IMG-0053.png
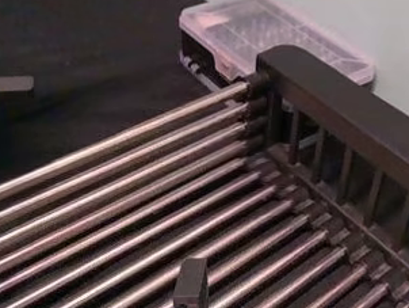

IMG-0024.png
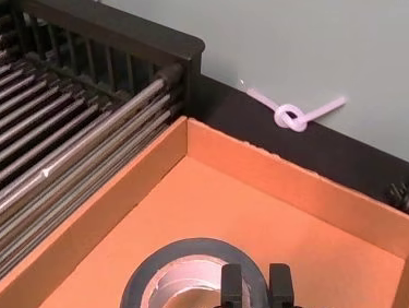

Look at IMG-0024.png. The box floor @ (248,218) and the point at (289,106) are 12.7 centimeters apart.
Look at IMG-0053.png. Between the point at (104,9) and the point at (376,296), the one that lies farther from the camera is the point at (104,9).
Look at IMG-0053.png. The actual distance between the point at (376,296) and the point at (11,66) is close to 36.6 centimeters.
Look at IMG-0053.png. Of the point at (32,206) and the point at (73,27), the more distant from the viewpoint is the point at (73,27).
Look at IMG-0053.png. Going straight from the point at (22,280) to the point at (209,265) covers 9.8 centimeters.
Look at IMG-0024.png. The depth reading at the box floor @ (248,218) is 31.9 centimeters.
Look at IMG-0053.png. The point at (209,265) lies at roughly 31.6 centimeters from the camera.
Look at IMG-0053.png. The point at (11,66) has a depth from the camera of 49.2 centimeters.
